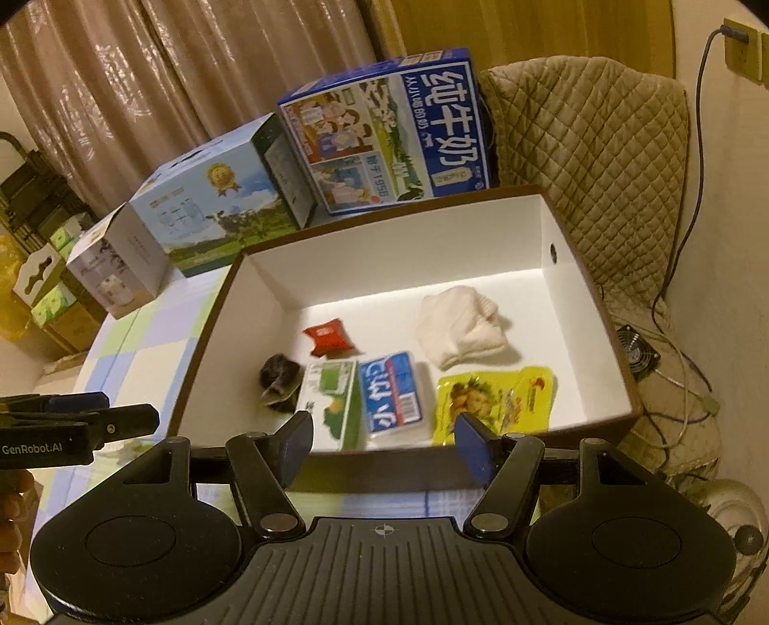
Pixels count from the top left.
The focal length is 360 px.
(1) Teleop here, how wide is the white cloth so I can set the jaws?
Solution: approximately 86 mm
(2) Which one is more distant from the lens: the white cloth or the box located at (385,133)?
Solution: the box
